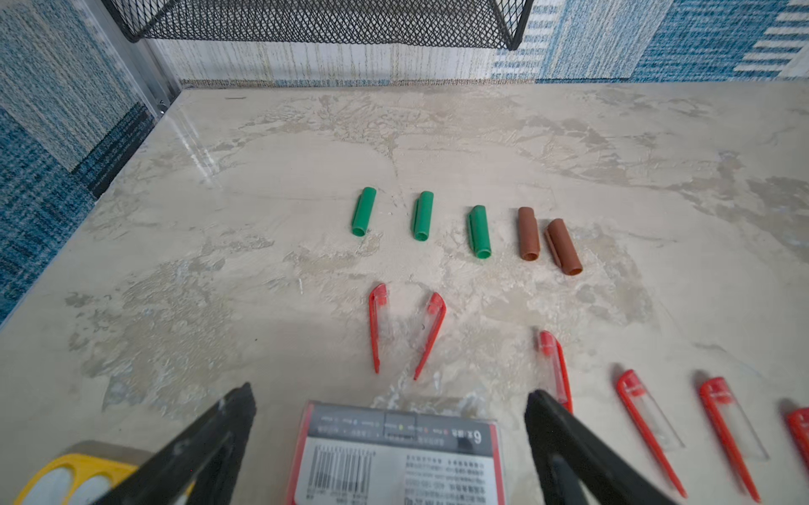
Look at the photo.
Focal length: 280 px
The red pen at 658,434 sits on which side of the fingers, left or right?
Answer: right
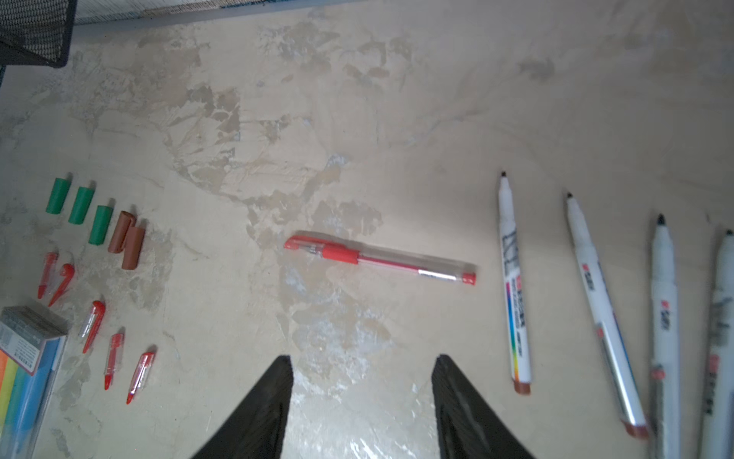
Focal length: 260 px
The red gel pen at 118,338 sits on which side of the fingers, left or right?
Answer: left
